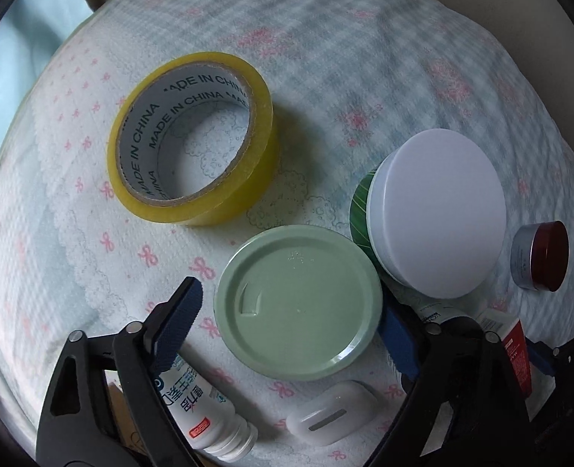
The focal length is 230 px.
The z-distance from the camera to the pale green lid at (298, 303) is 9 cm.
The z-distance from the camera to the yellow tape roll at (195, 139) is 13 cm.
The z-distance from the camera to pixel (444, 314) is 10 cm.
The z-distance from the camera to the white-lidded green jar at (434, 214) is 7 cm.
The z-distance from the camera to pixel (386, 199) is 7 cm.
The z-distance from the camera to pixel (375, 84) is 12 cm.
